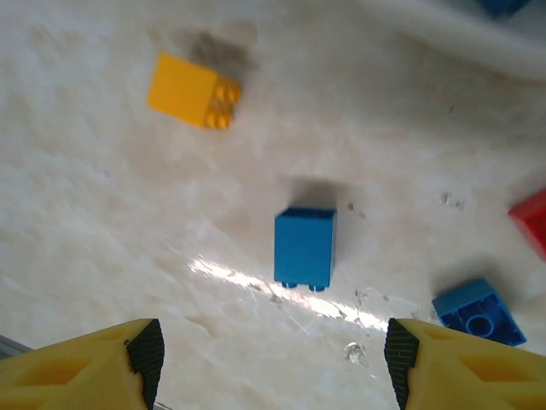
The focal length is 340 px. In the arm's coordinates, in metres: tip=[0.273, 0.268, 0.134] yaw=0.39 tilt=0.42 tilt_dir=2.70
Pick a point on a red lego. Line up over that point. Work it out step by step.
Red lego: at (527, 213)
Where the gripper would land: (323, 250)
Gap right in the image ~ 0.099 m
Gap up in the image ~ 0.021 m
Image right, in the arm's axes = (cos(yaw), sin(yaw)) = (cos(0.39), sin(0.39)) = (0.925, 0.380)
Image up, in the arm's axes = (-sin(yaw), cos(yaw)) = (-0.380, 0.925)
Move = gap right * image right + gap up * image up = 0.099 * (0.925, 0.380) + 0.021 * (-0.380, 0.925) = (0.084, 0.057) m
New position = tip + move = (0.273, 0.268) + (0.084, 0.057) = (0.357, 0.325) m
Distance to move = sqrt(0.084**2 + 0.057**2) = 0.102 m
Lined up before moving (within 0.02 m)? 0.102 >= 0.02, so no
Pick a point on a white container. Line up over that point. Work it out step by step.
White container: at (455, 26)
Where the gripper would land: (323, 250)
Gap right in the image ~ 0.064 m
Gap up in the image ~ 0.116 m
Image right, in the arm's axes = (cos(yaw), sin(yaw)) = (cos(0.39), sin(0.39)) = (0.925, 0.380)
Image up, in the arm's axes = (-sin(yaw), cos(yaw)) = (-0.380, 0.925)
Move = gap right * image right + gap up * image up = 0.064 * (0.925, 0.380) + 0.116 * (-0.380, 0.925) = (0.015, 0.132) m
New position = tip + move = (0.273, 0.268) + (0.015, 0.132) = (0.288, 0.400) m
Distance to move = sqrt(0.015**2 + 0.132**2) = 0.133 m
Lined up before moving (within 0.02 m)? 0.133 >= 0.02, so no
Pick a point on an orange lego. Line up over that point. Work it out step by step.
Orange lego: at (188, 91)
Where the gripper would land: (323, 250)
Gap right in the image ~ -0.074 m
Gap up in the image ~ 0.086 m
Image right, in the arm's axes = (cos(yaw), sin(yaw)) = (cos(0.39), sin(0.39)) = (0.925, 0.380)
Image up, in the arm's axes = (-sin(yaw), cos(yaw)) = (-0.380, 0.925)
Move = gap right * image right + gap up * image up = -0.074 * (0.925, 0.380) + 0.086 * (-0.380, 0.925) = (-0.101, 0.051) m
New position = tip + move = (0.273, 0.268) + (-0.101, 0.051) = (0.172, 0.319) m
Distance to move = sqrt((-0.101)**2 + 0.051**2) = 0.113 m
Lined up before moving (within 0.02 m)? 0.113 >= 0.02, so no
